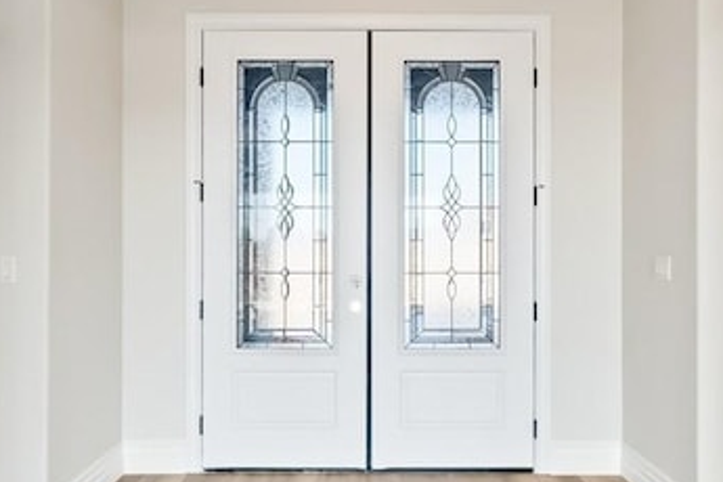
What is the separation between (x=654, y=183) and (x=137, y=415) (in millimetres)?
2887

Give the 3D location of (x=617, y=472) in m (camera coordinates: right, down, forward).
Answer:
(1.36, 1.23, 4.01)

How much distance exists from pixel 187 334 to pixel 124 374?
0.39 meters

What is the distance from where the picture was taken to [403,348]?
13.4 feet

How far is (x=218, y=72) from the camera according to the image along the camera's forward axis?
409 centimetres

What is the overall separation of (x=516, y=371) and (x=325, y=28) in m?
2.10

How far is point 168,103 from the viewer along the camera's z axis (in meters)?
4.10

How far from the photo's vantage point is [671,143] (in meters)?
3.41

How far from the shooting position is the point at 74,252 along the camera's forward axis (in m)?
3.41

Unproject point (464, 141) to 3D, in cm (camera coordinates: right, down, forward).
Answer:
(55, -53, 409)

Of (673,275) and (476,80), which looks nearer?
(673,275)

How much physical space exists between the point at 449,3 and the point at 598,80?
2.94 ft

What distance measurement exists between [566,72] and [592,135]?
36 centimetres

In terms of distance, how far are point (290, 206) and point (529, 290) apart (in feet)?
4.46

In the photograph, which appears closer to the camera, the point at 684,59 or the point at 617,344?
the point at 684,59

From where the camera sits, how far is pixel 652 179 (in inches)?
143

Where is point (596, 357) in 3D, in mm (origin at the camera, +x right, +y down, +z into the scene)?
(1259, 624, 4063)

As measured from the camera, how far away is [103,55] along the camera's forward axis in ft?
12.5

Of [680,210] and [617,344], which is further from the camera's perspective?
[617,344]

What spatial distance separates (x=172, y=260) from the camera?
161 inches

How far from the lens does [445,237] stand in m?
4.08
